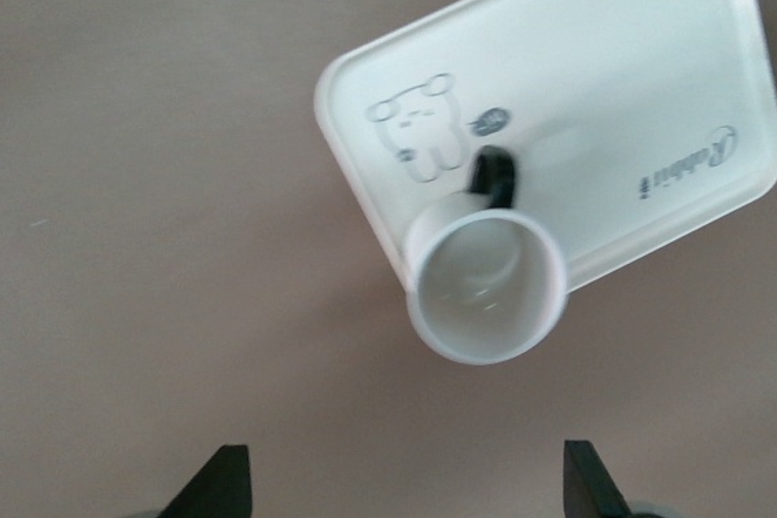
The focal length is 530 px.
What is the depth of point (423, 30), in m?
0.347
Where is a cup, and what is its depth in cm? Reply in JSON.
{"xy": [486, 291], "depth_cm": 39.6}
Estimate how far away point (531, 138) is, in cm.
37.9
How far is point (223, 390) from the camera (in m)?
0.393
